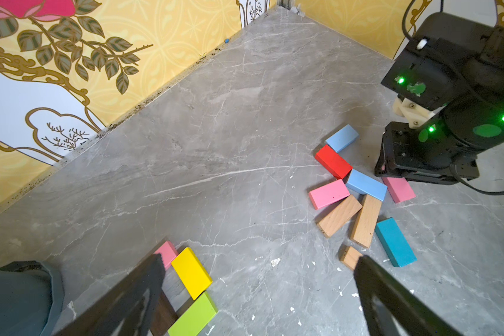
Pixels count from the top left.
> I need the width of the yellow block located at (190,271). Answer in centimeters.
3.5 centimeters
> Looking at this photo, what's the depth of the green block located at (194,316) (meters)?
0.263 meters
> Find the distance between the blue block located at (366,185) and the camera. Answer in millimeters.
328 millimeters
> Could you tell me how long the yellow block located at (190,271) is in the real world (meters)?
0.061 meters
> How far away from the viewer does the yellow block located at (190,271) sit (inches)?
11.2 inches
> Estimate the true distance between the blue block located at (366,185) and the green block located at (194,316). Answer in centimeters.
31.4 centimeters
